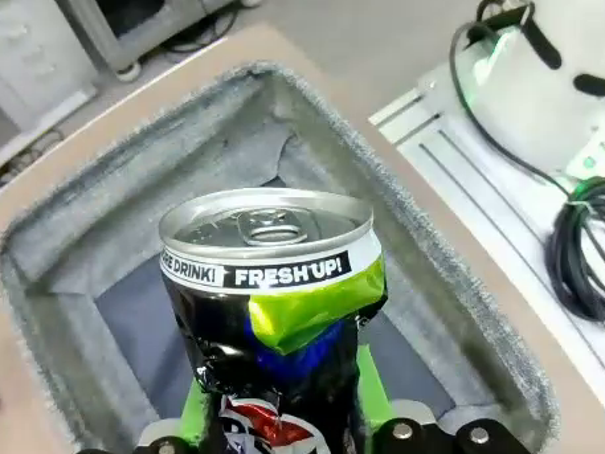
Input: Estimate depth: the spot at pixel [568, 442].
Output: 27.8 cm
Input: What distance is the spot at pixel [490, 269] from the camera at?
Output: 32.3 cm
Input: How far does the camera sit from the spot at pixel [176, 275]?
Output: 10.6 cm
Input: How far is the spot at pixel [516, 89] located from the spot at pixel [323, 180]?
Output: 24.2 cm
